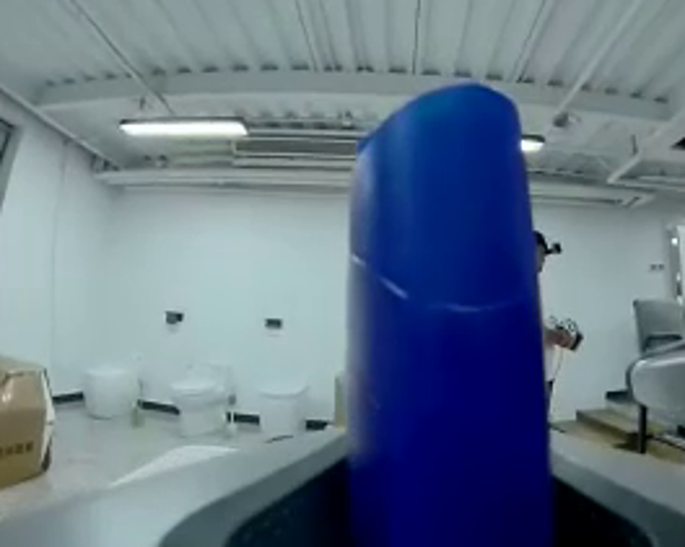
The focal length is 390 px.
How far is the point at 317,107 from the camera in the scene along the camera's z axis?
329.7cm

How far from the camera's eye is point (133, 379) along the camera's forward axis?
3901mm

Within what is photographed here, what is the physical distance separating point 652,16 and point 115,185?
18.390 ft

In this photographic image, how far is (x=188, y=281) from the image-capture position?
4414 millimetres

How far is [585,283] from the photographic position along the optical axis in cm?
382.2

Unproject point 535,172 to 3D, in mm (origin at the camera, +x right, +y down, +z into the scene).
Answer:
(2162, -1147, 3962)

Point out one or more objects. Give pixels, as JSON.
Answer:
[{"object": "bottle", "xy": [452, 465]}]

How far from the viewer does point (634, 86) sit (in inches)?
89.52

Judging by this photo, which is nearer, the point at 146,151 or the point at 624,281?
the point at 624,281

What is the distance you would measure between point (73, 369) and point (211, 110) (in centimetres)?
319.0

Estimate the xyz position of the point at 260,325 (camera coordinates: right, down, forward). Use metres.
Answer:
(-0.877, 0.555, 4.246)

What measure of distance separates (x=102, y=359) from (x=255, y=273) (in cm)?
215.5

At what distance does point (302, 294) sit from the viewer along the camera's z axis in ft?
13.857

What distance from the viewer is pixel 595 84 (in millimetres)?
2365

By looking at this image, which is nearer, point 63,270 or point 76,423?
point 76,423

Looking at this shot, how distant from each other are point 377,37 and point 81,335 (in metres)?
4.347

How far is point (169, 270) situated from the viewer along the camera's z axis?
445.4 centimetres

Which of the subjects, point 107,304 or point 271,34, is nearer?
point 271,34
